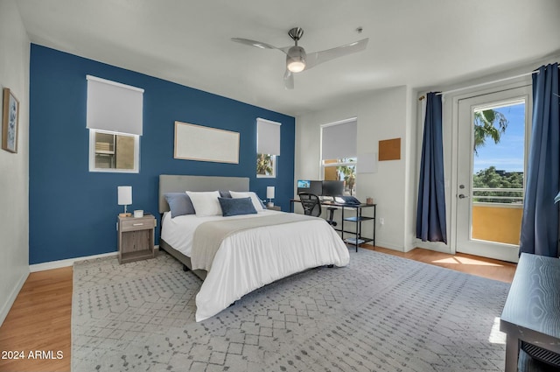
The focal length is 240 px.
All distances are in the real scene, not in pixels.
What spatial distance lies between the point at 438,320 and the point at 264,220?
189 centimetres

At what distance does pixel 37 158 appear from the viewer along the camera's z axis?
2967 millimetres

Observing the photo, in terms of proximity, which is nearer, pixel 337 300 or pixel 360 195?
pixel 337 300

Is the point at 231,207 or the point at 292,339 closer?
the point at 292,339

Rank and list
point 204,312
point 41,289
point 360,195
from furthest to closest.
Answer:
1. point 360,195
2. point 41,289
3. point 204,312

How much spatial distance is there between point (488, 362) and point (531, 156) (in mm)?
2829

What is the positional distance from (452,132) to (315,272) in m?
3.18

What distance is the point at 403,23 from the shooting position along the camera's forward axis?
8.04ft

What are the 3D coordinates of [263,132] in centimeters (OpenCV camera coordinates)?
(-35, -117, 534)

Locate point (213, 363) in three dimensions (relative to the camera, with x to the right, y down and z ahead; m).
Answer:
(-0.41, 1.09, 1.50)

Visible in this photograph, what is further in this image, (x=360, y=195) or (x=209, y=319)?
(x=360, y=195)

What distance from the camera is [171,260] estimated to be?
11.2ft

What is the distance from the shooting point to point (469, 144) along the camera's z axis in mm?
3783

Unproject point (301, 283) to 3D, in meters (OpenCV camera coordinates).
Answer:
(0.24, 1.08, 2.70)

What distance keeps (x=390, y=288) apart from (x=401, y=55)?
2795 millimetres

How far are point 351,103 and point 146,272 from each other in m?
4.49

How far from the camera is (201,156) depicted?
438cm

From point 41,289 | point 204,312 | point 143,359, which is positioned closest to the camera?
point 143,359

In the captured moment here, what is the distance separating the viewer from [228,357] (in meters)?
1.56

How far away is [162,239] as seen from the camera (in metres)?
3.77

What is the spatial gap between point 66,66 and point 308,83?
3310 millimetres

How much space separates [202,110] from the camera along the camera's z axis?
4.38 meters

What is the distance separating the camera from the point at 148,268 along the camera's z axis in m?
3.09
